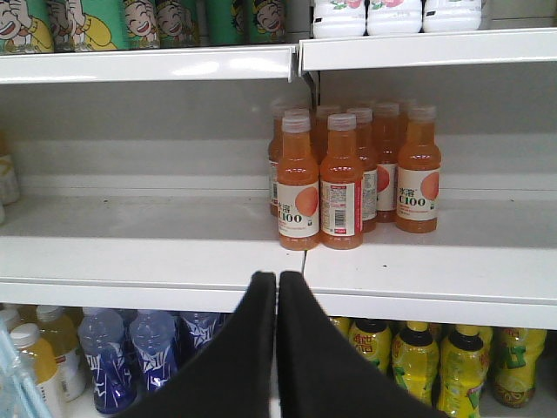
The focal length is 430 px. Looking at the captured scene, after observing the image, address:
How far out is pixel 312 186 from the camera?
0.61 m

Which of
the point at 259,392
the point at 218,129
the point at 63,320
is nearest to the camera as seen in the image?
the point at 259,392

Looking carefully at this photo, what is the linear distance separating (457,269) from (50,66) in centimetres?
55.3

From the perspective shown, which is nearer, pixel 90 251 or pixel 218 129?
pixel 90 251

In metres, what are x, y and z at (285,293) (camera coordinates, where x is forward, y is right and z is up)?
(0.101, 0.002, -0.023)

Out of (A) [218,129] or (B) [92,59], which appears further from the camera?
(A) [218,129]

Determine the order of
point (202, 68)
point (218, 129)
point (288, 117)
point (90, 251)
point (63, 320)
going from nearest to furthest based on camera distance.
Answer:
point (202, 68) → point (288, 117) → point (90, 251) → point (63, 320) → point (218, 129)

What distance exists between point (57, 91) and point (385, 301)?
0.75m

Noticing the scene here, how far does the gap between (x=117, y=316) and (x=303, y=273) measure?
342mm

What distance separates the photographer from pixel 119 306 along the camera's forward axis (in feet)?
1.91

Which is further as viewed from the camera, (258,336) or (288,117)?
(288,117)

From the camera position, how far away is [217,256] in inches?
25.35

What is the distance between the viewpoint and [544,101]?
73.9cm

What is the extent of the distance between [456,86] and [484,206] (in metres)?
0.22

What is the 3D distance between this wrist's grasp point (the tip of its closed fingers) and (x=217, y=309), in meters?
0.47

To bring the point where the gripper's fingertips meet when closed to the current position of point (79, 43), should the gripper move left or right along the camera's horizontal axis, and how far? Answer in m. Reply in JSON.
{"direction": "left", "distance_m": 0.231}

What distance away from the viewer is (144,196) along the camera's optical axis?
90.8cm

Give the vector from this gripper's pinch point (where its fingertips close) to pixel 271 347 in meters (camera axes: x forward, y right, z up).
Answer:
(-0.034, -0.001, 0.000)

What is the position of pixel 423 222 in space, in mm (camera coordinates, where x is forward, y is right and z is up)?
(675, 229, -41)

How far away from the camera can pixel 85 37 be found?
0.51 meters

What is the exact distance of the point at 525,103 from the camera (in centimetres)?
74.7

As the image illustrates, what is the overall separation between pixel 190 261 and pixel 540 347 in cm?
55.7

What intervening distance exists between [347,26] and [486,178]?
17.79 inches

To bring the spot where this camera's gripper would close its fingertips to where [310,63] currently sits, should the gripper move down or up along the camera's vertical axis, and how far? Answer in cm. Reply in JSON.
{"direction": "up", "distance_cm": 16.5}

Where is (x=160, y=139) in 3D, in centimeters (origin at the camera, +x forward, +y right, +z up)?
(87.3, -23.5, 11.4)

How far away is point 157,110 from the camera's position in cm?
85.3

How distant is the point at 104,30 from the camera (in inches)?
19.90
